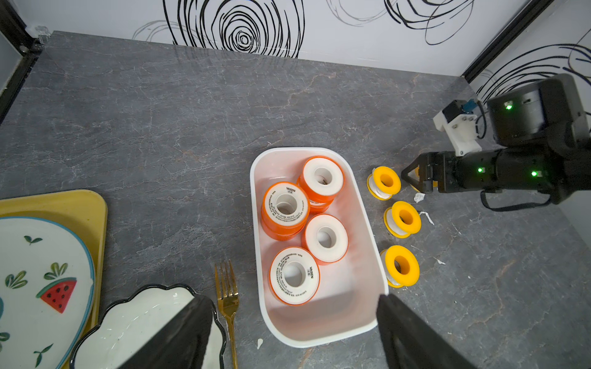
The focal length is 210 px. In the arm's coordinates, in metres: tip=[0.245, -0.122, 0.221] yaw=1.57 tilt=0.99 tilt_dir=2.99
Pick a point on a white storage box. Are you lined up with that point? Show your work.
White storage box: pixel (322, 316)
Going straight down, the gripper lands at: (262, 306)
Error right in the image ≈ 0.090 m
Error up in the image ≈ -0.011 m
Image right, in the arm's axes = (cos(yaw), sin(yaw)) = (cos(1.57), sin(1.57)) = (0.001, 1.000)
Image up, in the arm's axes = (-sin(yaw), cos(yaw)) = (-1.000, 0.001)
Move = error right × image right + error up × image up = 0.090 × (0.001, 1.000) + (-0.011) × (-1.000, 0.001) = (0.011, 0.090) m
New position = tip + move = (0.245, -0.122) + (0.011, 0.090) = (0.256, -0.032) m
Distance to move = √(0.011² + 0.090²) = 0.091 m
Lined up (within 0.02 m)? 0.091 ≥ 0.02, so no
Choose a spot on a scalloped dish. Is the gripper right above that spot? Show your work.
Scalloped dish: pixel (134, 319)
Going straight down, the gripper lands at: (262, 306)
Error right in the image ≈ -0.142 m
Error up in the image ≈ -0.012 m
Image right, in the arm's axes = (cos(yaw), sin(yaw)) = (cos(1.57), sin(1.57)) = (0.001, 1.000)
Image up, in the arm's axes = (-sin(yaw), cos(yaw)) = (-1.000, 0.001)
Move = error right × image right + error up × image up = -0.142 × (0.001, 1.000) + (-0.012) × (-1.000, 0.001) = (0.012, -0.142) m
New position = tip + move = (0.245, -0.122) + (0.012, -0.142) = (0.257, -0.264) m
Distance to move = √(0.012² + (-0.142)²) = 0.143 m
Lined up (within 0.02 m)? 0.143 ≥ 0.02, so no
